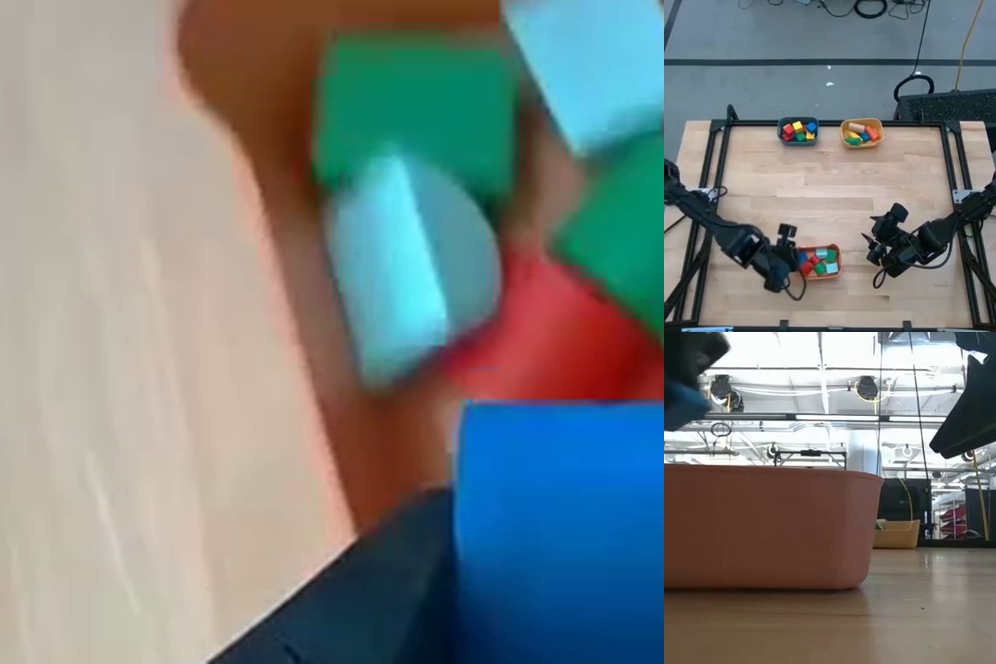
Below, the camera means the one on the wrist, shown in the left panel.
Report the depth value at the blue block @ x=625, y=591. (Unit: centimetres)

8.5 centimetres

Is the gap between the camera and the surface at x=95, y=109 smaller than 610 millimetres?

yes

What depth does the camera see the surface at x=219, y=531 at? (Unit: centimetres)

23.5 centimetres

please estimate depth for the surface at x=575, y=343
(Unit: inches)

7.7 inches

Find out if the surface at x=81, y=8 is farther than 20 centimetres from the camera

yes

